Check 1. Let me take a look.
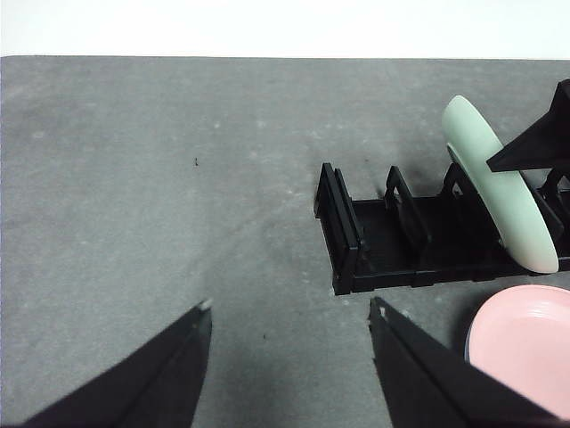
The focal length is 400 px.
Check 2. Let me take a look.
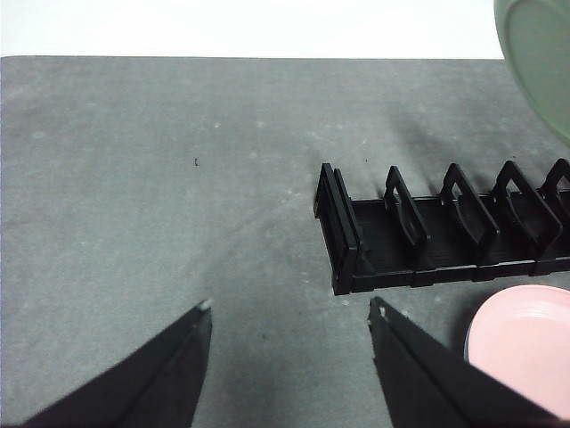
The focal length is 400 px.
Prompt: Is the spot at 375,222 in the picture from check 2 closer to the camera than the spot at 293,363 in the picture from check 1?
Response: nope

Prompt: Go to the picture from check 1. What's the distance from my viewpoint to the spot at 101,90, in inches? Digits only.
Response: 24.6

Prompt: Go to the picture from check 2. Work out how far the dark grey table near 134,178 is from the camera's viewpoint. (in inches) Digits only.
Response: 19.9

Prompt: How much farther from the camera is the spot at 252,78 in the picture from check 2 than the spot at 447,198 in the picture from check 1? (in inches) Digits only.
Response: 7.8

